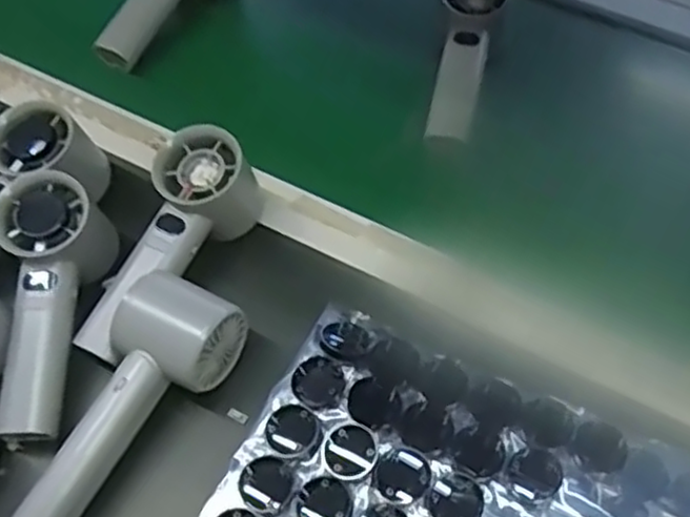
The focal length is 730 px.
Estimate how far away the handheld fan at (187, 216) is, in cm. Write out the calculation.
Edges: (218, 126), (112, 365)
Physical span ≈ 16.8 cm
Span in the image = sqrt((218 - 112)^2 + (365 - 126)^2) = 261 px
Distance = focal length * physical span / span in the image = 730 * 16.8 / 261 = 47.0 cm
